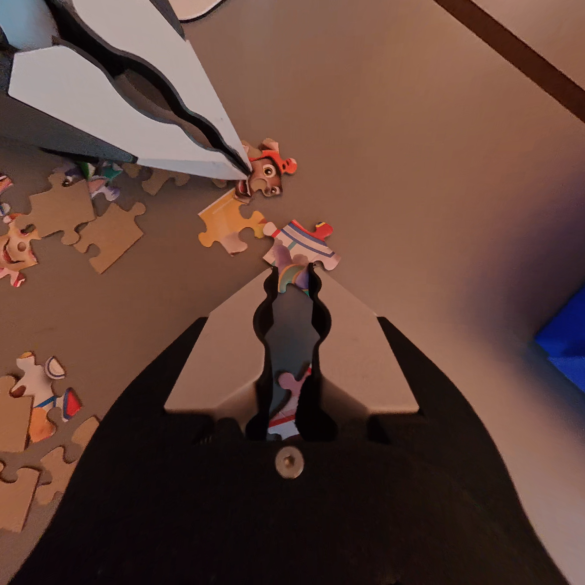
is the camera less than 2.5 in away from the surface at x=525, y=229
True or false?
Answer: false
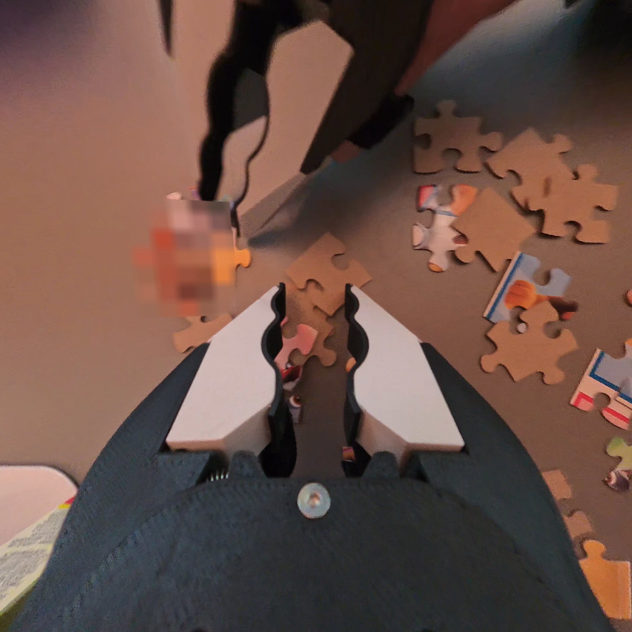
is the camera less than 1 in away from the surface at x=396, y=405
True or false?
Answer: false
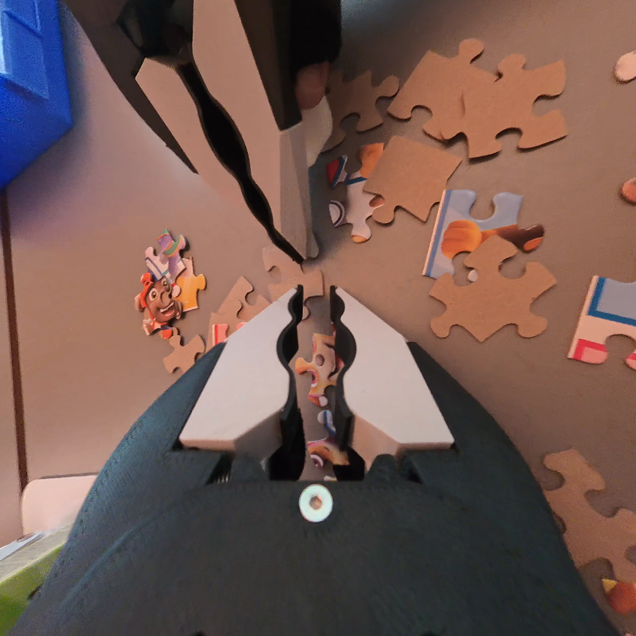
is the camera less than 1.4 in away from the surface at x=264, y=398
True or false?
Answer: false
